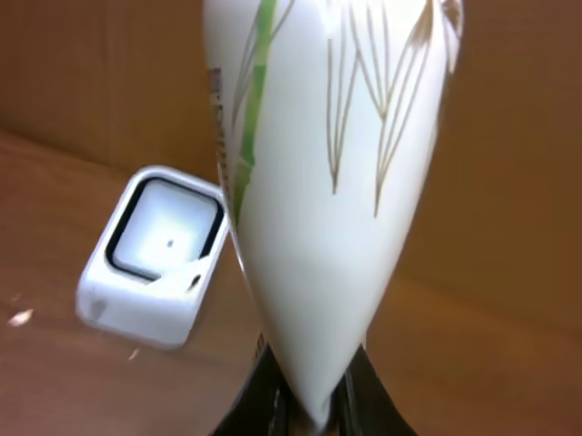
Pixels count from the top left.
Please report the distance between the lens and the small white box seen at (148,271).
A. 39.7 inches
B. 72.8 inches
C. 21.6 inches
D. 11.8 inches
D
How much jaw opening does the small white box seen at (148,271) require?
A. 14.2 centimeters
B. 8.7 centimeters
B
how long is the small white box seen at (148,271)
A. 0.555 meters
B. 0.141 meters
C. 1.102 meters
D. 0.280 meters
B
